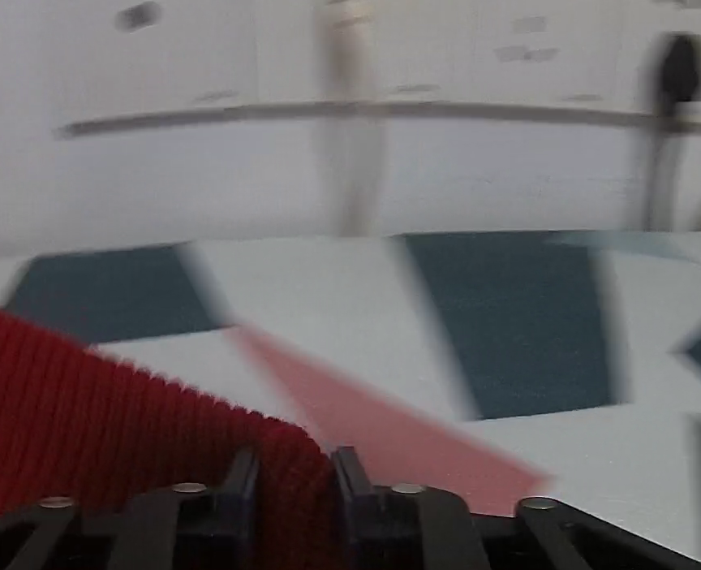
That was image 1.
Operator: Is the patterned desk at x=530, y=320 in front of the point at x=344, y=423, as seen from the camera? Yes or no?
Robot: no
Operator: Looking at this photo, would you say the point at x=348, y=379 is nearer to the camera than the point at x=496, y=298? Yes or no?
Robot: yes
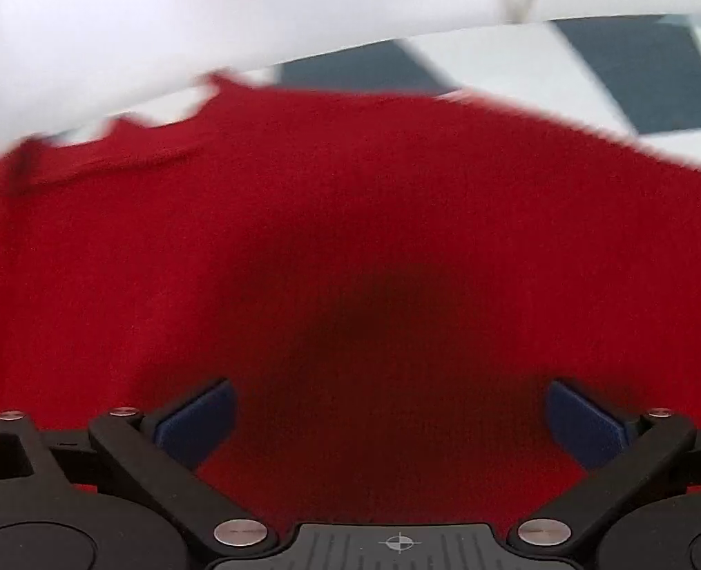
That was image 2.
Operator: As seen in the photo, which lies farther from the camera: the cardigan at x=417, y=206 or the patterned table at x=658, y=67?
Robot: the patterned table
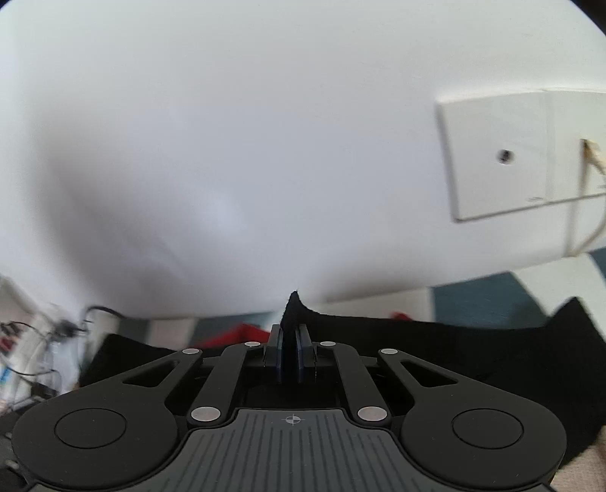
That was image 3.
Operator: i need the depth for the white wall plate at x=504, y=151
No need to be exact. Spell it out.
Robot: fourteen centimetres
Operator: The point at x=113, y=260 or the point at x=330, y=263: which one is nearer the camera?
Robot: the point at x=330, y=263
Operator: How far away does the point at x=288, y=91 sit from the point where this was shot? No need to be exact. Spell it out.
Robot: fifteen centimetres
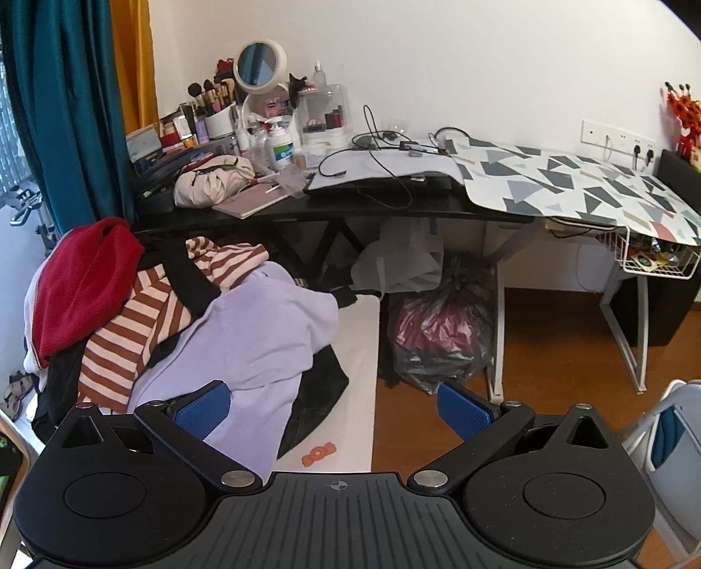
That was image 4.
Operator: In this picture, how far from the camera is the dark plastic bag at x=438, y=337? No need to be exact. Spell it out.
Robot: one hundred seven centimetres
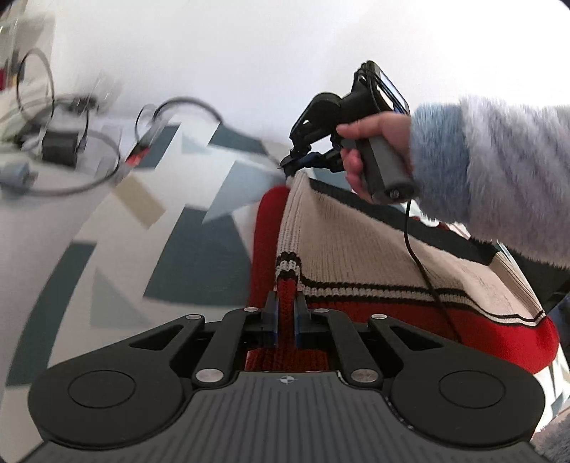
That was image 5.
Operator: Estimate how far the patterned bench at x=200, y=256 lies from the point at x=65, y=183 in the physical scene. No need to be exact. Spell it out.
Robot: nineteen centimetres
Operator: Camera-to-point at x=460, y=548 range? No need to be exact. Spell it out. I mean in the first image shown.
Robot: eight centimetres
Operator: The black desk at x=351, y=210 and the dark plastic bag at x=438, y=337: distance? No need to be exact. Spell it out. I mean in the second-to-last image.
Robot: fifty-seven centimetres
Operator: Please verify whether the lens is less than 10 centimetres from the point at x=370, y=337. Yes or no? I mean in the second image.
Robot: no
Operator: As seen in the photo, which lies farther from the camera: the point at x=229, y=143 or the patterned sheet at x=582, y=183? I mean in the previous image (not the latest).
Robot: the point at x=229, y=143
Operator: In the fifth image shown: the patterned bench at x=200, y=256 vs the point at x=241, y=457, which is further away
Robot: the patterned bench at x=200, y=256
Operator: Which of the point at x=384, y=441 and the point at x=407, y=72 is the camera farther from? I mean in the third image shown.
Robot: the point at x=407, y=72
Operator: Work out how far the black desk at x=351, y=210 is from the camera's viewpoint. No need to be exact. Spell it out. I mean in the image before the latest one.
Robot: seventy-one centimetres
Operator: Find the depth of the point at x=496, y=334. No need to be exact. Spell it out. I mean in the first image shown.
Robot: twenty-two centimetres
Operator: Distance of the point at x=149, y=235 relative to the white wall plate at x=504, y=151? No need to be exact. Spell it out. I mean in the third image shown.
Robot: thirty-one centimetres
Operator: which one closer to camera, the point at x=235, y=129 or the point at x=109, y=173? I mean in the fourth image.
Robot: the point at x=109, y=173
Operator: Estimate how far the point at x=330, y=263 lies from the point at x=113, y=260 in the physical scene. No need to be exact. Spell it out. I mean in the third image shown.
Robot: twenty-six centimetres
